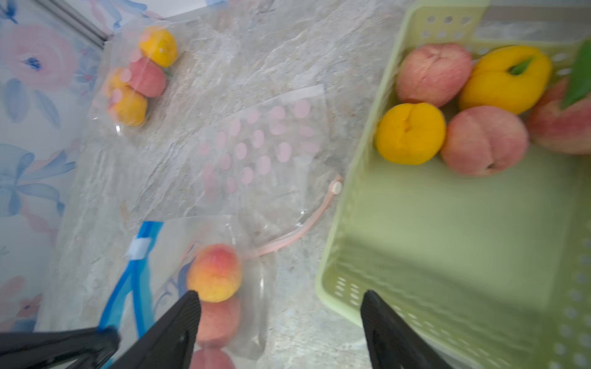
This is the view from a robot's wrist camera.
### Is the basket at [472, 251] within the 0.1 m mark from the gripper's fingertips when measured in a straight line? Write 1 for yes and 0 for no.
0

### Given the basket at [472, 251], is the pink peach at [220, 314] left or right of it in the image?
Left.

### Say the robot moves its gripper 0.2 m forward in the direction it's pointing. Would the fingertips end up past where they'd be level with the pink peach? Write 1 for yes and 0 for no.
1

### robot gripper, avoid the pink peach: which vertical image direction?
Up.

